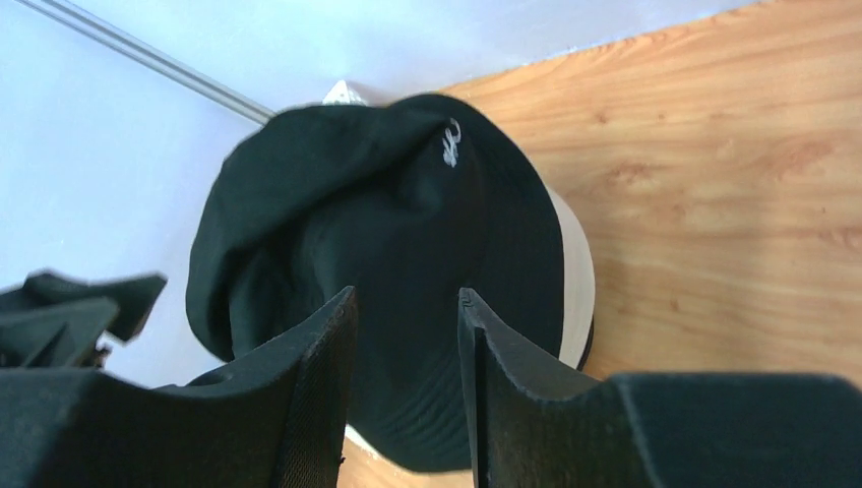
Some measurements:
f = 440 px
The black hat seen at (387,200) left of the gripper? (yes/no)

yes

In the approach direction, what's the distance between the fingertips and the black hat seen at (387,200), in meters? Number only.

0.072

